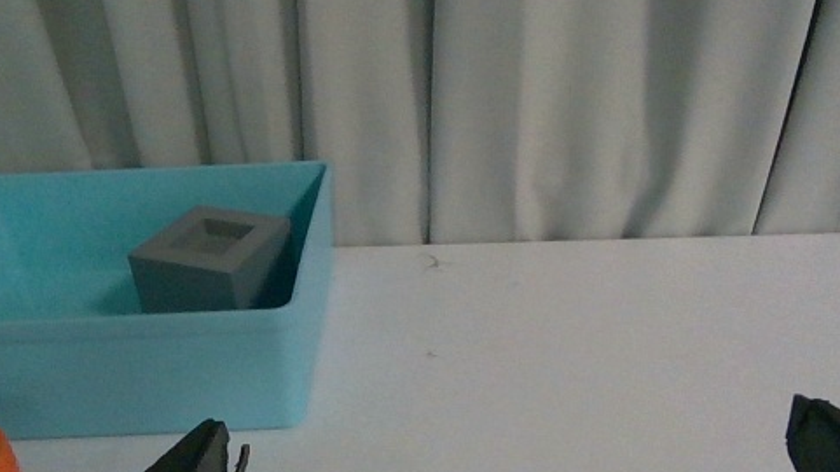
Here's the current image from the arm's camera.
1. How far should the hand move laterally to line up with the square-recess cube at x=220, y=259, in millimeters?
Left by 157 mm.
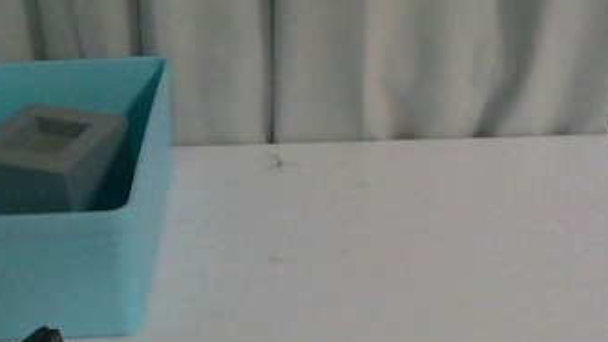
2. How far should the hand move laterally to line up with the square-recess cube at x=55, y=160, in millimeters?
Left by 157 mm.
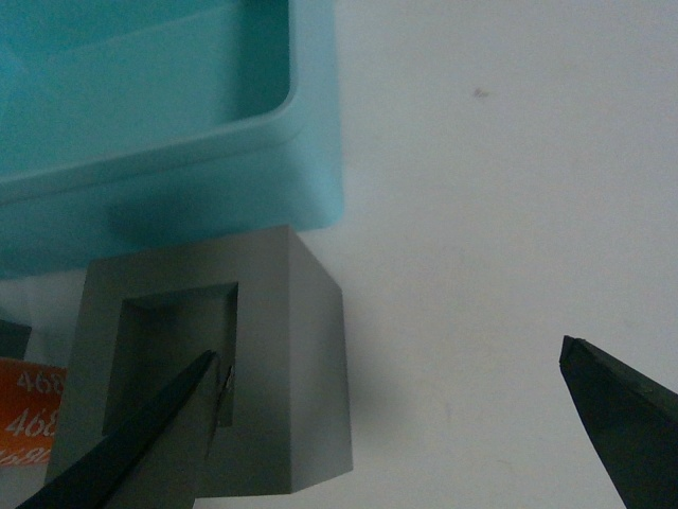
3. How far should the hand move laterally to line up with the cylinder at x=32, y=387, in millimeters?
Left by 145 mm.
